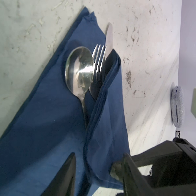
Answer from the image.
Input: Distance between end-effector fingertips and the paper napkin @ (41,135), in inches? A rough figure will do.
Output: 2 inches
